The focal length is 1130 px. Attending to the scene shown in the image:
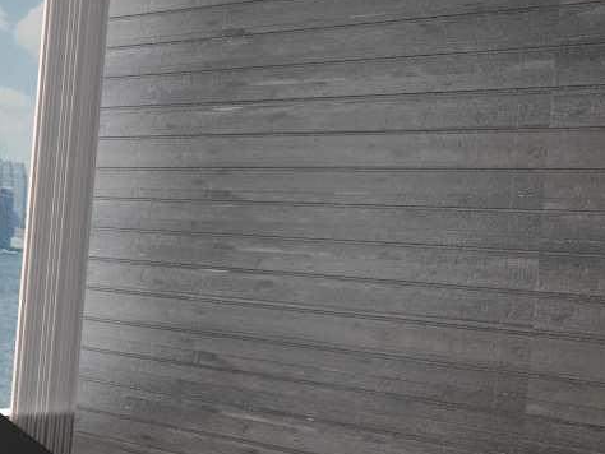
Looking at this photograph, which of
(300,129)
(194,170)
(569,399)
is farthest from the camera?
(194,170)

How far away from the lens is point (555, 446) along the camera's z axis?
3459 mm

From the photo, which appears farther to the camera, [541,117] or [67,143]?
[67,143]

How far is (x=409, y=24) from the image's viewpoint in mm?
3888

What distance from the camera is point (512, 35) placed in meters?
3.66

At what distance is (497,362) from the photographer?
3593 mm

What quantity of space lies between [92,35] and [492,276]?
2536 millimetres

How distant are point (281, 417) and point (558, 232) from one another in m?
1.20

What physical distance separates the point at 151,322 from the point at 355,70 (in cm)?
129

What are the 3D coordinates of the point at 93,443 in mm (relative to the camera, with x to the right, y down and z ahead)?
(-860, 893, 4590)

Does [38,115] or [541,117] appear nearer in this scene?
[541,117]

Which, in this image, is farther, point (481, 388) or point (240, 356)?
point (240, 356)

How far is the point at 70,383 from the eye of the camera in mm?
5255

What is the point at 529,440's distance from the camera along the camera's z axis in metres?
3.51

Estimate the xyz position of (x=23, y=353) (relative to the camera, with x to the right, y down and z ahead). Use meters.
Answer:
(-1.26, 0.58, 5.03)

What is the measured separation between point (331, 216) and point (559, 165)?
0.84 metres

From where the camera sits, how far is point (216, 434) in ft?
13.8

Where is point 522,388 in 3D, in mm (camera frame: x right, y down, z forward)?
(673, 497, 3535)

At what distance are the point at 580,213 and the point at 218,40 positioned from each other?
1607mm

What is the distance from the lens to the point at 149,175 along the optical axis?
453cm

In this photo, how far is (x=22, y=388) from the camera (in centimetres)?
502

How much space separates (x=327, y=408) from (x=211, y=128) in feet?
3.88

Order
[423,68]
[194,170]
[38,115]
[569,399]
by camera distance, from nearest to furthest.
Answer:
[569,399] < [423,68] < [194,170] < [38,115]
